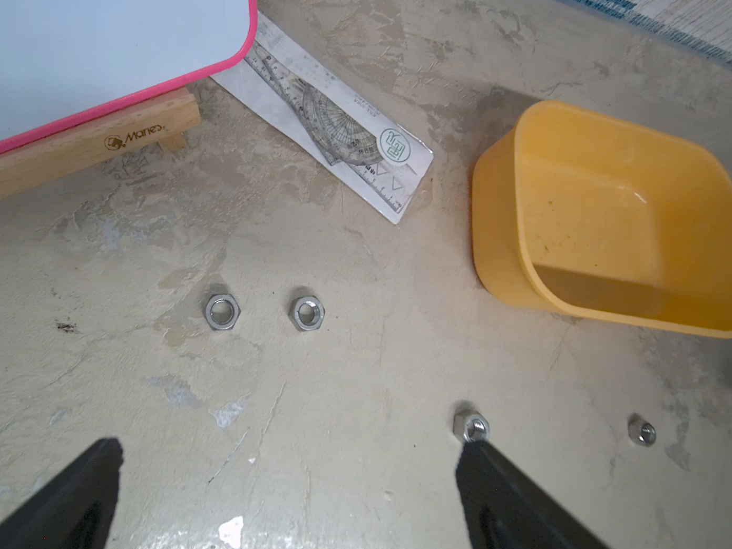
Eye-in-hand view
Prompt: In this image, which is closer: the point at (23, 447) or the wooden stand at pixel (24, 167)?
Response: The wooden stand at pixel (24, 167)

Prompt: please estimate depth for the point at (717, 282)
No need to be exact.
Response: 0.40 meters

Prompt: Checking: how far is the point at (690, 86) from my camera right now? No need to be exact.
Response: 0.51 meters

Prompt: Could you estimate how far the point at (210, 229) is from the camera? No need to be exact.
Response: 0.25 meters

